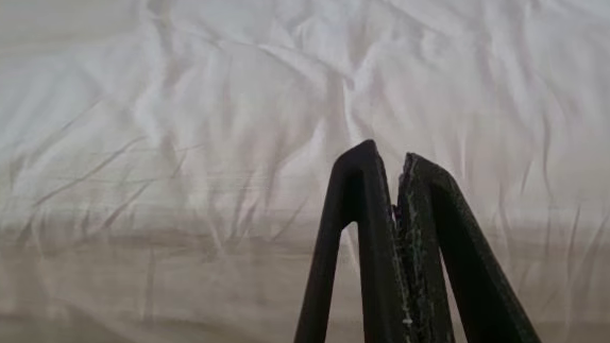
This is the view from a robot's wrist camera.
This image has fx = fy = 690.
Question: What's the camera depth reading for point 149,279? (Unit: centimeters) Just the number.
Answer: 43

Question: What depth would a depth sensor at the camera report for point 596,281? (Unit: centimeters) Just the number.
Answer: 40

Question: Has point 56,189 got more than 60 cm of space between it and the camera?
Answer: No

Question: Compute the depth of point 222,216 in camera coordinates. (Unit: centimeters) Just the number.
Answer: 42

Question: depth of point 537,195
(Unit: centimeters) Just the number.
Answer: 40

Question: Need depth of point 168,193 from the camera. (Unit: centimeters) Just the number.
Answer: 43

